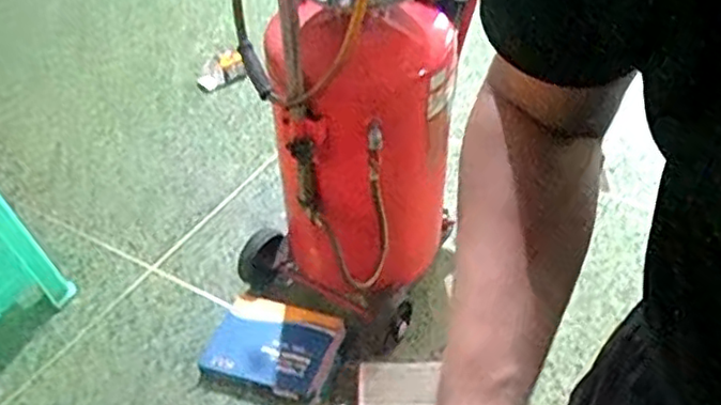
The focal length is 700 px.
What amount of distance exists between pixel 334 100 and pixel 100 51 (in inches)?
43.86

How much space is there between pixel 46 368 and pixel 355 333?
676 mm

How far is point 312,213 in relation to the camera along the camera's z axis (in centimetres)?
137.8

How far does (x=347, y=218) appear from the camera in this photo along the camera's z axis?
139.1cm

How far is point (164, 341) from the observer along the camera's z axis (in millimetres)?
1630

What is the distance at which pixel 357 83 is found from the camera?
48.81 inches

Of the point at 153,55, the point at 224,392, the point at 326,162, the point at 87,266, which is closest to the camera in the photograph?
the point at 326,162

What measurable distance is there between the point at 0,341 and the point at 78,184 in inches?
22.67

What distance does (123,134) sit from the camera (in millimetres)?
2260

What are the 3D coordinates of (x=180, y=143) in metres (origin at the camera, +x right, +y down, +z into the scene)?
(-0.538, -0.175, 2.139)

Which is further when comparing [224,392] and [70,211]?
[70,211]

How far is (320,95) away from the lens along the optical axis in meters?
1.225

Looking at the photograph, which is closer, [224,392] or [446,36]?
[446,36]

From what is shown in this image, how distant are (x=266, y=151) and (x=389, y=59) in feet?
3.260

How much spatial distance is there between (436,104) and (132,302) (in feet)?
2.939

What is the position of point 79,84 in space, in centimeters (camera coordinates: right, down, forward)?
(-78.3, -32.8, 202.1)

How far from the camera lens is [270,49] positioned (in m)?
1.265

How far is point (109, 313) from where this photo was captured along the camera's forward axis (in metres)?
1.686

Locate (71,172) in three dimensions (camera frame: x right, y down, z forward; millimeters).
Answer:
(-816, -83, 2035)

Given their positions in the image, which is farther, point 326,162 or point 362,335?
point 362,335

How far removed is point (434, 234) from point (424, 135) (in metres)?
0.376

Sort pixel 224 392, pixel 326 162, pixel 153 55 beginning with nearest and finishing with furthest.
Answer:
pixel 326 162 < pixel 224 392 < pixel 153 55

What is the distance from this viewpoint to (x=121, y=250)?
71.61 inches
